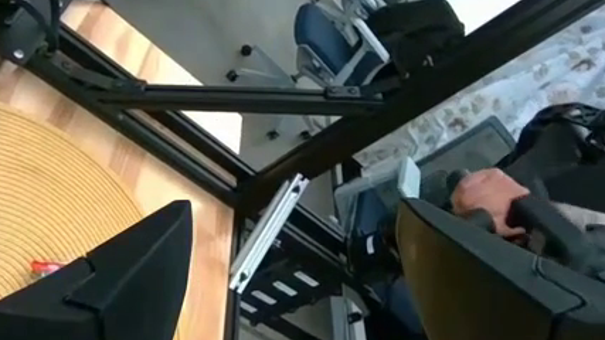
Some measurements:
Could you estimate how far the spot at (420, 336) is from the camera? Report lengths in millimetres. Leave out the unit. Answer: 2058
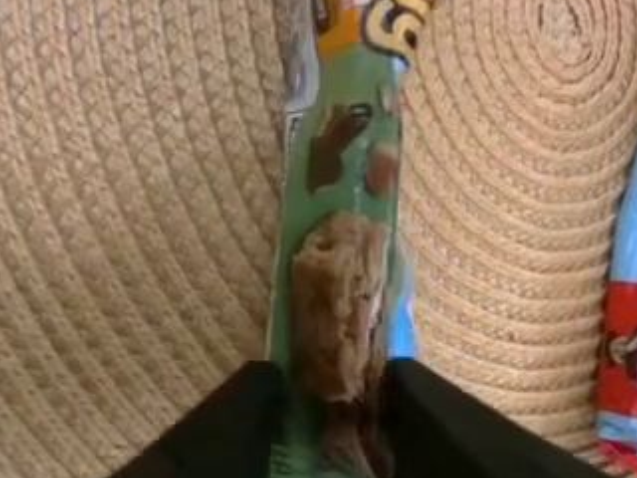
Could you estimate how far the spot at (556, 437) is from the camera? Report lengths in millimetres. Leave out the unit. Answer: 149
